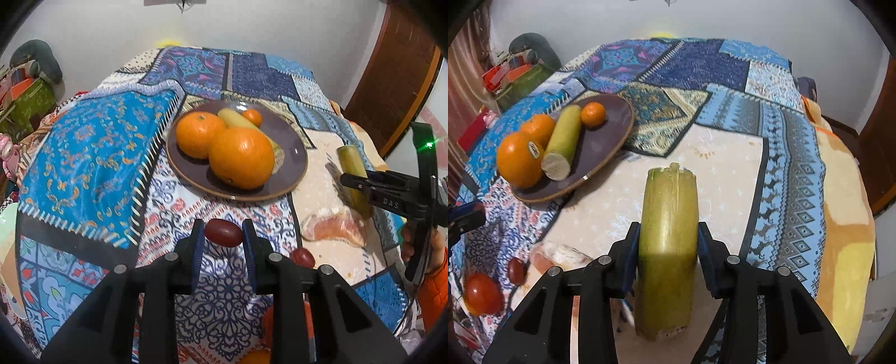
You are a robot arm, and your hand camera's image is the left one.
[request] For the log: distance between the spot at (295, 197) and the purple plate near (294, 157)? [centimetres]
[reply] around 6.0cm
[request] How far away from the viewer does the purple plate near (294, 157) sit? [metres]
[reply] around 0.228m
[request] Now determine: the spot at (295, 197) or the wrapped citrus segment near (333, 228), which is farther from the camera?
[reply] the spot at (295, 197)
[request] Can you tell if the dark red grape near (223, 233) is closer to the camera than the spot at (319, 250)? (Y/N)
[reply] Y
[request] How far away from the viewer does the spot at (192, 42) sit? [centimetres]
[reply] around 91.0cm
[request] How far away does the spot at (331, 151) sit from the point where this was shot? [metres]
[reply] around 0.269m
